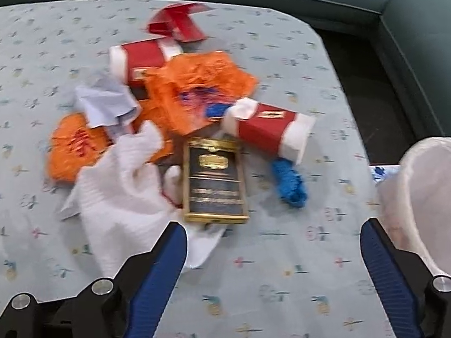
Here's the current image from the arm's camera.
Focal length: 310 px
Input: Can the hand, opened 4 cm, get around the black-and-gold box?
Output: No
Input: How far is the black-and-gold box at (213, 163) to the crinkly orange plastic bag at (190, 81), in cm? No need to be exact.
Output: 9 cm
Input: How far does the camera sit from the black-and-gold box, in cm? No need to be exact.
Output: 29 cm
